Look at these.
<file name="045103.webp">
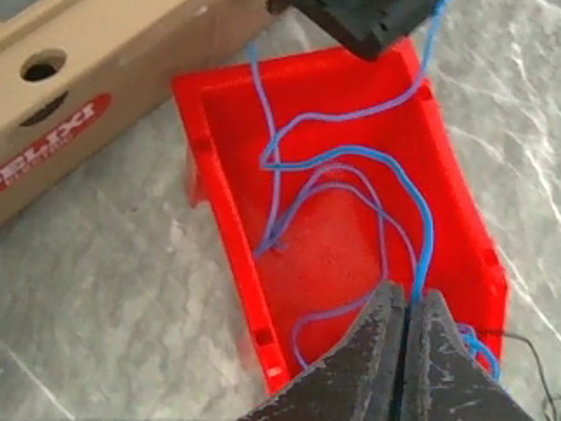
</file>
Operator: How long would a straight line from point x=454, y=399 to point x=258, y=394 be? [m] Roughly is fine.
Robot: approximately 0.32 meters
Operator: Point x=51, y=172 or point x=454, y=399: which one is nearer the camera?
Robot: point x=454, y=399
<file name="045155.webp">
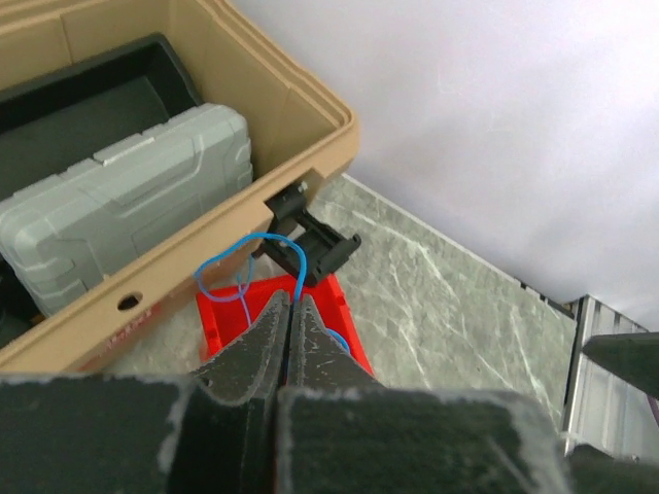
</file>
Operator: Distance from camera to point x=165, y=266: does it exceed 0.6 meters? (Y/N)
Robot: N
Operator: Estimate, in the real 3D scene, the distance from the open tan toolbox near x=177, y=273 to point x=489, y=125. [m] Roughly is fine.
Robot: approximately 0.36 meters
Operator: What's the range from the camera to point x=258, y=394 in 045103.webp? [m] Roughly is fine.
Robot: approximately 0.39 meters
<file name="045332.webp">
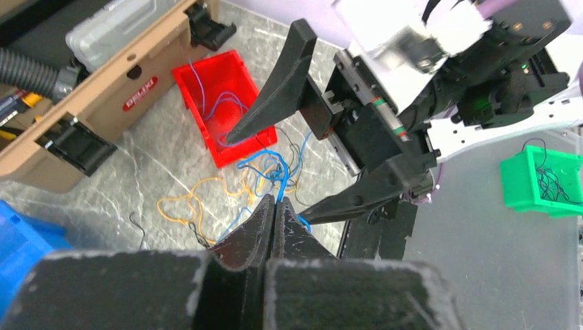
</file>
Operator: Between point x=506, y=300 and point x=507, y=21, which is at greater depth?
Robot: point x=506, y=300
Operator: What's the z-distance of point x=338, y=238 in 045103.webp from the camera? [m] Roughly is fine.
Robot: approximately 0.42 meters
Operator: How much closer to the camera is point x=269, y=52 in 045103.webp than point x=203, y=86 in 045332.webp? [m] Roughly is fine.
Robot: 0.12 meters
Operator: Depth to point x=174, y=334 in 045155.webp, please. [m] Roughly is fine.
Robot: approximately 0.40 meters
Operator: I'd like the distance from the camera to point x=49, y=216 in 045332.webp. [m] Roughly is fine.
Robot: approximately 0.47 meters
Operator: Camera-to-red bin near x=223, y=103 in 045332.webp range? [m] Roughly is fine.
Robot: approximately 0.58 meters
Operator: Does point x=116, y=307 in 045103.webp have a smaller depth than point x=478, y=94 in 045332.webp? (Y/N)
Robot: N
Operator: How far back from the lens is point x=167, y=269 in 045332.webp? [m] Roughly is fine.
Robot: approximately 0.03 meters
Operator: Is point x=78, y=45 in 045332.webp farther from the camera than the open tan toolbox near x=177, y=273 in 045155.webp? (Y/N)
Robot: Y
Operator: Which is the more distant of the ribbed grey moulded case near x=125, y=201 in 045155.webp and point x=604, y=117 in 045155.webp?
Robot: point x=604, y=117 in 045155.webp
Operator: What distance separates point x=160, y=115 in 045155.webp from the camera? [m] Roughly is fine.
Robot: approximately 0.43 meters
